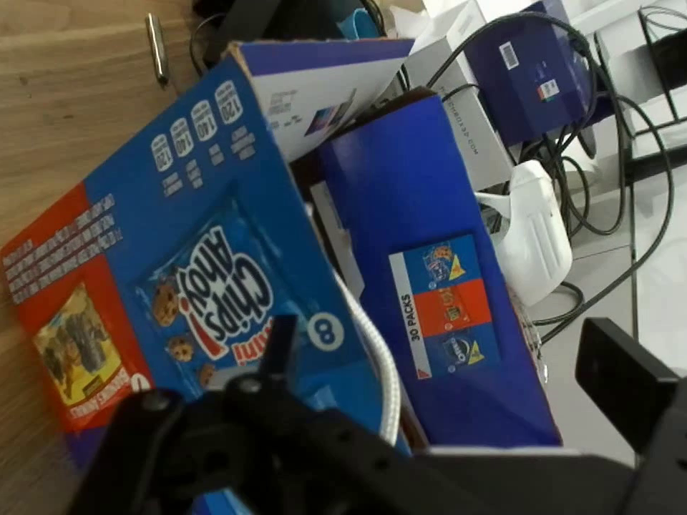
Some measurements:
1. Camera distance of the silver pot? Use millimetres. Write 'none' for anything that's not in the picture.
none
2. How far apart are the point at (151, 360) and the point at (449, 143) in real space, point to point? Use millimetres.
183mm
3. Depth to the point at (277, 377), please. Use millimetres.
121mm
